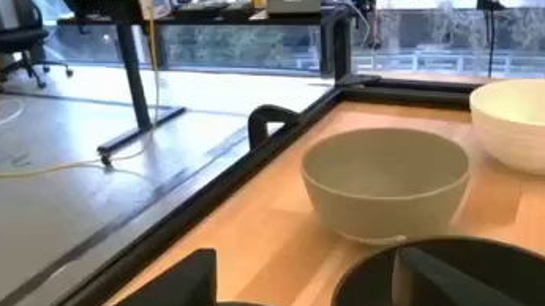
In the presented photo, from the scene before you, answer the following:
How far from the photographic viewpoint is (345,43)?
2.400 m

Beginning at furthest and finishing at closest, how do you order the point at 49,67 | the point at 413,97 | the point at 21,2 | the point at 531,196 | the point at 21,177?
1. the point at 49,67
2. the point at 21,2
3. the point at 21,177
4. the point at 413,97
5. the point at 531,196

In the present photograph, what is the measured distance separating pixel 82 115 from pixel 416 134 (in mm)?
3349

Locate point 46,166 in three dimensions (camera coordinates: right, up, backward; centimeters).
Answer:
(-125.6, -7.6, -280.5)

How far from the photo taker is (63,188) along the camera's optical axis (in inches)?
99.46

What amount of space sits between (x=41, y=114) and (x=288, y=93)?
1.757 metres

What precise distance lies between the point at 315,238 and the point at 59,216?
6.773 feet

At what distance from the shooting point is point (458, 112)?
2.491 feet

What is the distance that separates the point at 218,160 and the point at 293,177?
2.139m

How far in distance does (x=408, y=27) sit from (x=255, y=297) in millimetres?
3081

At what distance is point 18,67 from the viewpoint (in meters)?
4.304

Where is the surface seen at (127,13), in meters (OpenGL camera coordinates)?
(-0.652, 0.622, -2.308)

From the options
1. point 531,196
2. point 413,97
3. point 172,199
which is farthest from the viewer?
point 172,199

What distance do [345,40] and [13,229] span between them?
1.715m

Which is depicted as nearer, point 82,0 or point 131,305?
point 131,305

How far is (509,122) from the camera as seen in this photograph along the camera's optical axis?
517 mm

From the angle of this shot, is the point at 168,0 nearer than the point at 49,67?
Yes

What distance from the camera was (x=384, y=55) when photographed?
333.7 centimetres

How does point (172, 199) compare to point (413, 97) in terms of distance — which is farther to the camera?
point (172, 199)

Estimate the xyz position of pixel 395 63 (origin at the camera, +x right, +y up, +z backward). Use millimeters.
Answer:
(785, 566, -3326)

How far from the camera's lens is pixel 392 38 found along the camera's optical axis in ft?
10.787

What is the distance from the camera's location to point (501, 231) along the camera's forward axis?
473 mm

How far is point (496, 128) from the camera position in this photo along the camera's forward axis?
0.537 meters
